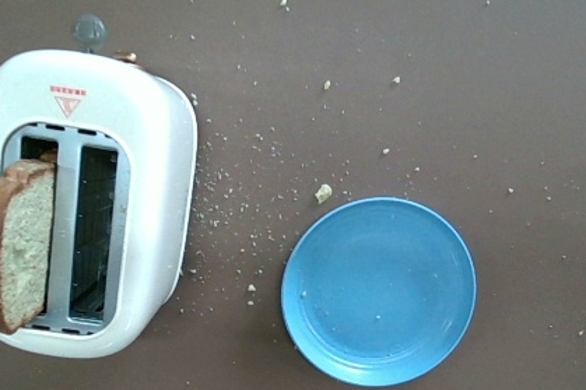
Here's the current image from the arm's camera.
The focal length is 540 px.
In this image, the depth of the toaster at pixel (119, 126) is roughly 14.5 inches.
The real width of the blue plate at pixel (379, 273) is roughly 7.7 inches.
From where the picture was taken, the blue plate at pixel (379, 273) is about 22.1 inches away.
